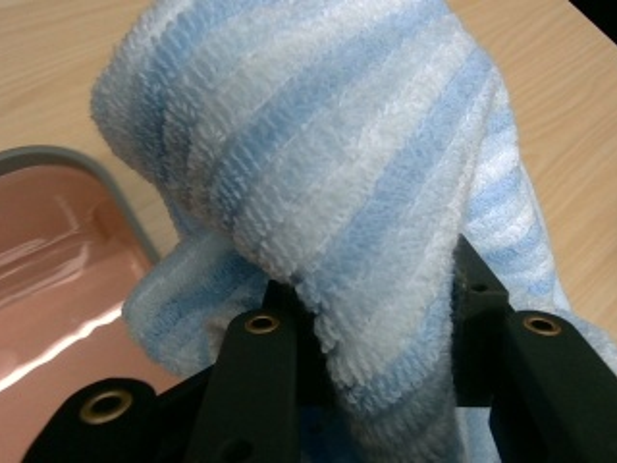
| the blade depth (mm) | No blade visible |
| dist pixel column 423, row 213 to pixel column 353, row 298 (mm) | 21 |
| camera-to-towel at column 346, row 163 distance (mm) | 77 |
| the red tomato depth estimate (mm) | Red tomato not found |
